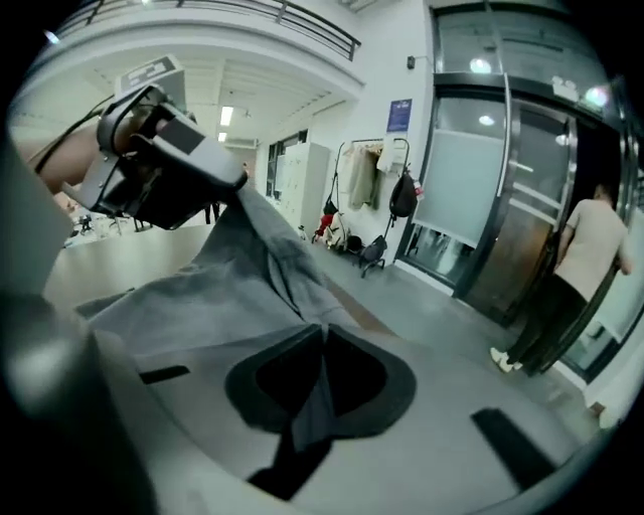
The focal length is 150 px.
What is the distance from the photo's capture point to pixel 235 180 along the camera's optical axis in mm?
99

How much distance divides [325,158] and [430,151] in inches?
63.94

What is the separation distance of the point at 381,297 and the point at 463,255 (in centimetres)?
114.1

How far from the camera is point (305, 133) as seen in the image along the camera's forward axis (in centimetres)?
340.7

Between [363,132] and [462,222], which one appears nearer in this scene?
[462,222]

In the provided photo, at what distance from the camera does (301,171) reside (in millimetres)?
2383

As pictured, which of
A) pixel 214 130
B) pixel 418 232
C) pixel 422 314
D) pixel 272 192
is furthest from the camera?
pixel 272 192

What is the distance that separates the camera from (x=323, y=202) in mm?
2728

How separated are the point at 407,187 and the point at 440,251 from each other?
39.65 inches

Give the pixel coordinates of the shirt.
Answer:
(233, 277)

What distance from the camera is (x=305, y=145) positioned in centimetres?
217.9

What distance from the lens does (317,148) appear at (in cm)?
220.9

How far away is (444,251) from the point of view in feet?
5.27

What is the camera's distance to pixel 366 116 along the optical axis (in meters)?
1.67

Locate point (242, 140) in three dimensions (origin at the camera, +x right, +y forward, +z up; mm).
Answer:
(-3395, 4979, 4587)

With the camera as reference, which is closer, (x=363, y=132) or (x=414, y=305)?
(x=414, y=305)

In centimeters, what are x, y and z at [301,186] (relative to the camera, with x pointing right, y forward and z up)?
(-39.0, 245.1, 110.4)

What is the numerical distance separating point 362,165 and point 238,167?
64.44 inches
